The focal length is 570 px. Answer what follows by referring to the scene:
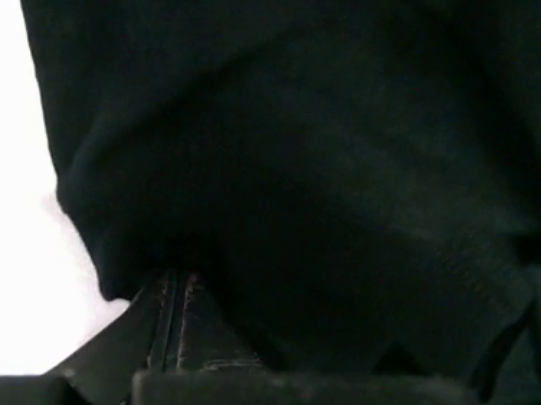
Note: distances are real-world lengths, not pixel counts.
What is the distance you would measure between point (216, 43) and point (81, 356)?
0.235 feet

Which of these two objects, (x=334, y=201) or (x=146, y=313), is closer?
(x=146, y=313)

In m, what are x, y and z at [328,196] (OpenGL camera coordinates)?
(0.014, 0.002, -0.136)

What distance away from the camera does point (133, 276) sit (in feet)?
0.461

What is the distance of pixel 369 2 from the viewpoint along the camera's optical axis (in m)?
0.123

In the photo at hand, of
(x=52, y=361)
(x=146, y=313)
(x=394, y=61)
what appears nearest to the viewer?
(x=146, y=313)

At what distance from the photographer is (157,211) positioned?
135 mm

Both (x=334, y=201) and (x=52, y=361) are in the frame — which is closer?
(x=334, y=201)

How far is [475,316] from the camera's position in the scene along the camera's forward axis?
0.148 metres

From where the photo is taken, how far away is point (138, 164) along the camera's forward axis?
13.1cm

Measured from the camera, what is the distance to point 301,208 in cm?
13.8

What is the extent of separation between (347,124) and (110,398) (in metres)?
0.086

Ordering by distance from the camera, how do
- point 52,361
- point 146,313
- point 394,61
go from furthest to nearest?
point 52,361 → point 394,61 → point 146,313

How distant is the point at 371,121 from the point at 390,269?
1.48 inches

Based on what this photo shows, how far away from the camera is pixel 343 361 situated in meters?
0.156

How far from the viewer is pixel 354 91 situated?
12.9 cm

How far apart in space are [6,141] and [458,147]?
0.106 m

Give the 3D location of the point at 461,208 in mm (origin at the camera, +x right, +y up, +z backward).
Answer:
(45, -2, -140)

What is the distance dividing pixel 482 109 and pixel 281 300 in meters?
0.066

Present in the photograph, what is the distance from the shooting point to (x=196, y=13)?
0.388 feet

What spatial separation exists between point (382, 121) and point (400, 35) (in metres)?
0.019

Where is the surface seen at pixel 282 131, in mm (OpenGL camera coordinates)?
(3, 16, -130)

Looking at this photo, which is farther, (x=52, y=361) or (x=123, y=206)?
(x=52, y=361)
